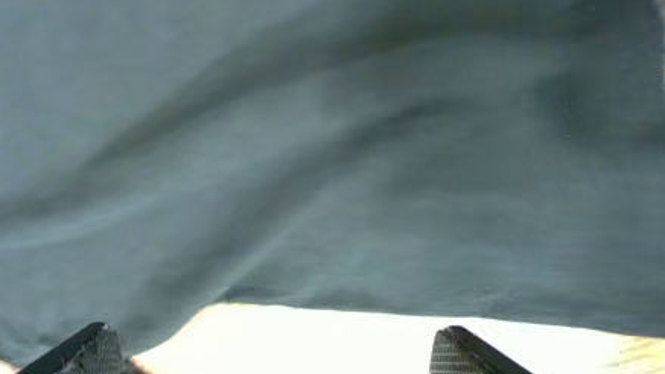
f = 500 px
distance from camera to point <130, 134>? 23.0 centimeters
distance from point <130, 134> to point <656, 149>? 20.9 centimeters
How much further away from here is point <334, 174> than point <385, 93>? 3.0 centimeters
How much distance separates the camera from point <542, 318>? 22.1 centimeters
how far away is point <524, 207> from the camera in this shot 19.0 centimeters
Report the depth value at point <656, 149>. 16.3 centimeters
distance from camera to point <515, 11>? 14.9 centimeters
